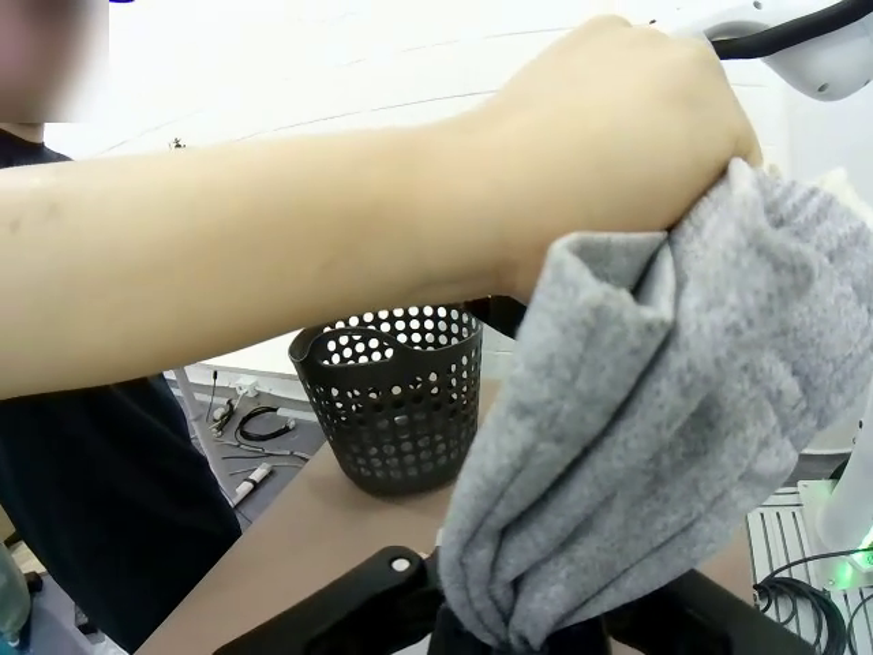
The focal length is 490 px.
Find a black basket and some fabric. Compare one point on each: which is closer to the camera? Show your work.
Black basket: pixel (389, 378), depth ≈ 50.5 cm
Fabric: pixel (111, 494), depth ≈ 43.6 cm
Depths: 43.6 < 50.5
Closer: fabric
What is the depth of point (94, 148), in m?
2.248
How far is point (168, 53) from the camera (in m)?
1.882
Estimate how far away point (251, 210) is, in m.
0.121
